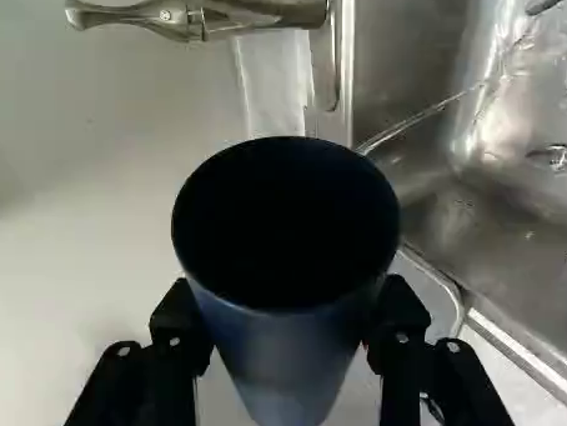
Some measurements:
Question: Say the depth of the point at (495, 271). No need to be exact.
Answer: 13 inches

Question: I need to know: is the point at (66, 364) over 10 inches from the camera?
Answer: Yes

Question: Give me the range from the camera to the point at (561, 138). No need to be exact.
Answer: 14 inches

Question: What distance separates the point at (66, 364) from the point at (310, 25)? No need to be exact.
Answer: 27 inches

